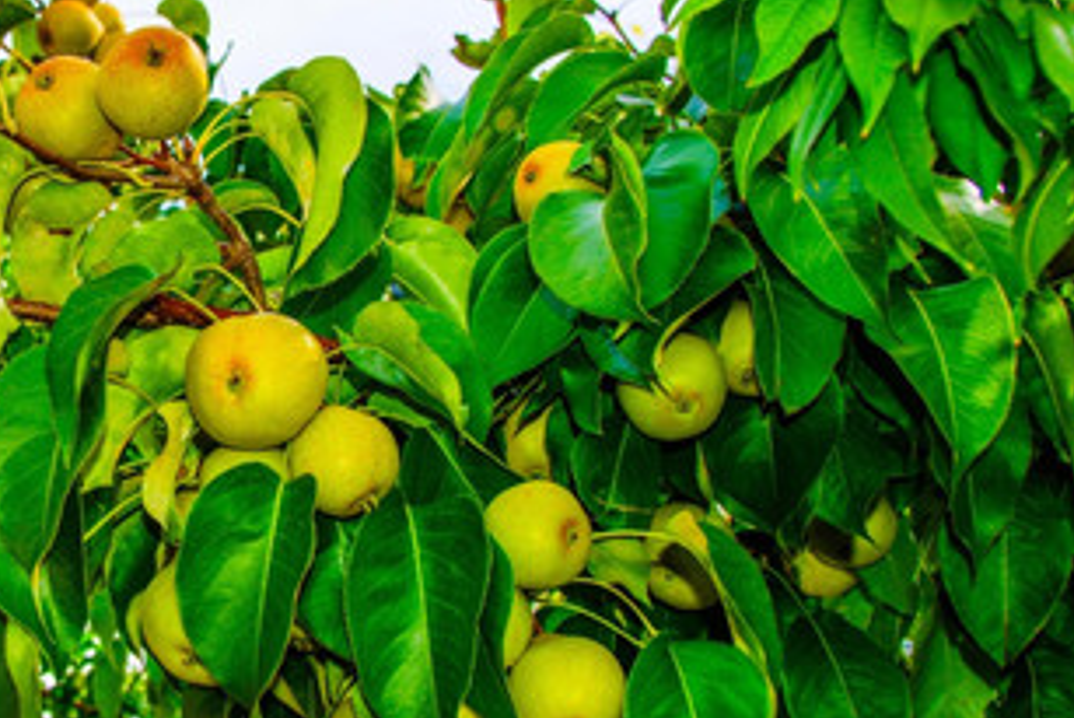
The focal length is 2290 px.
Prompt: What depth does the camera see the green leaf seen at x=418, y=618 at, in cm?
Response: Looks like 79.2 cm.

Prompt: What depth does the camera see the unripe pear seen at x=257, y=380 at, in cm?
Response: Looks like 84.1 cm.

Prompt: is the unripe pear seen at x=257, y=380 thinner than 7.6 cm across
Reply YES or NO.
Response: YES

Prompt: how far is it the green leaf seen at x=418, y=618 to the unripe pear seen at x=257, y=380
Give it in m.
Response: Just about 0.109 m.

